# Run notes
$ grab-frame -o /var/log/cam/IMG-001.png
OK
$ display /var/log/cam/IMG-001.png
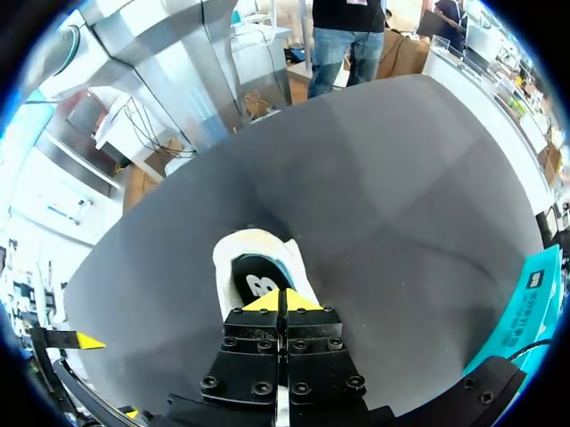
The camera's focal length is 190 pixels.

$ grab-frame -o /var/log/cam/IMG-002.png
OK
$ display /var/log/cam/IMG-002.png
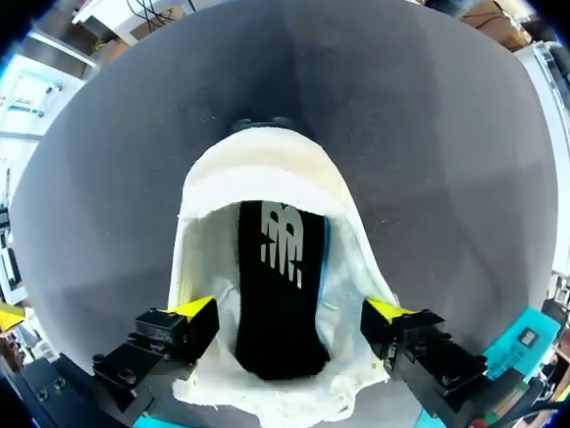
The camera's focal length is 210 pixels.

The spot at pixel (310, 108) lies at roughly 0.161 meters from the camera.
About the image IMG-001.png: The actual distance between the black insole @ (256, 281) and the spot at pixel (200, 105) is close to 0.565 meters.
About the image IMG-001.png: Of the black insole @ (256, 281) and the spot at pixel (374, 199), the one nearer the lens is the black insole @ (256, 281).
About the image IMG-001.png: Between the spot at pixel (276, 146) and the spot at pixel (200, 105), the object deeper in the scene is the spot at pixel (200, 105).
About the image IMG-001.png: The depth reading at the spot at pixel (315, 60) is 0.686 meters.
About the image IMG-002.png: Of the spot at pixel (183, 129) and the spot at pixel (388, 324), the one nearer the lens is the spot at pixel (388, 324).
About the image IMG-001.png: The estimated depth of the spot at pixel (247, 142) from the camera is 0.328 meters.
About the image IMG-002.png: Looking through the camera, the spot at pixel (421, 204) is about 0.169 meters away.
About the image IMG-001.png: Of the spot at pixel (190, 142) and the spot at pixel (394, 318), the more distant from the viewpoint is the spot at pixel (190, 142).
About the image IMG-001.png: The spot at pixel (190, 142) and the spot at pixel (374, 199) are 0.710 meters apart.
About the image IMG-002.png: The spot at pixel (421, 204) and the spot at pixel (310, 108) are 0.136 meters apart.
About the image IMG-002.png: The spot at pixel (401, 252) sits 0.173 meters from the camera.
